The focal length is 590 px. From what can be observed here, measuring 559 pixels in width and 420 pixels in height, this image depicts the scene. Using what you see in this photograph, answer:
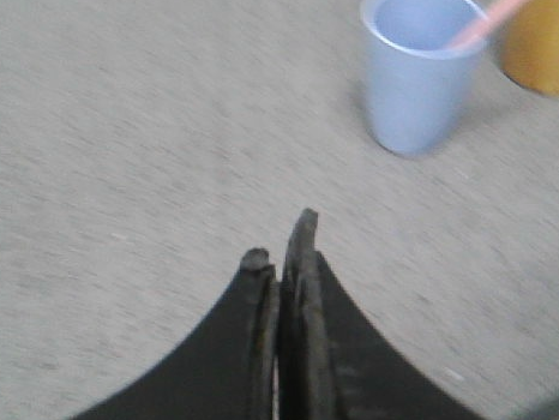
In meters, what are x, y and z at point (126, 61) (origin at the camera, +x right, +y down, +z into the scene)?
(-0.137, -0.133, 0.522)

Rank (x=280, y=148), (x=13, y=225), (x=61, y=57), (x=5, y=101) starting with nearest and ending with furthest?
(x=13, y=225)
(x=280, y=148)
(x=5, y=101)
(x=61, y=57)

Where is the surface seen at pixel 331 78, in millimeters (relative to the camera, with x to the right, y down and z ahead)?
(45, -114, 503)

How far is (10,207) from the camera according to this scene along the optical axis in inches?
16.71

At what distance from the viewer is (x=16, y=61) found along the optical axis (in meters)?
0.53

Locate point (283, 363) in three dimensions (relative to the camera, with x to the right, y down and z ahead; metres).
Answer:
(0.001, 0.027, 0.106)

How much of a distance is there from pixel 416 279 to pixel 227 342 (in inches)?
12.33

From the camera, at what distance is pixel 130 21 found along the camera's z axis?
0.56 m

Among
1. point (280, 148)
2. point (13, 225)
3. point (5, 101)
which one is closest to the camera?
point (13, 225)

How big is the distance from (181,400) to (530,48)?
475 mm

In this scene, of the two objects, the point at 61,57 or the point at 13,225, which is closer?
the point at 13,225

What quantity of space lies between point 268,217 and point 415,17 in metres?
0.18

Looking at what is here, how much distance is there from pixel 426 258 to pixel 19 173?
11.83 inches

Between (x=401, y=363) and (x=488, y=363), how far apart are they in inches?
11.58

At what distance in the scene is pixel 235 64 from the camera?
51.8 centimetres

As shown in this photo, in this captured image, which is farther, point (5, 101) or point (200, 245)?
point (5, 101)

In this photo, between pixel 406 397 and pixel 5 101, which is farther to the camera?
pixel 5 101

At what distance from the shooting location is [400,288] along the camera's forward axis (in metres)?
0.38

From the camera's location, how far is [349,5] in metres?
0.57

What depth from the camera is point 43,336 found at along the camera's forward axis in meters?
0.36

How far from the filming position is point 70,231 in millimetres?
410

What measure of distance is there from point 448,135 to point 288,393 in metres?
0.39

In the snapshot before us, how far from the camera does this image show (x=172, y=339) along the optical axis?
0.36m
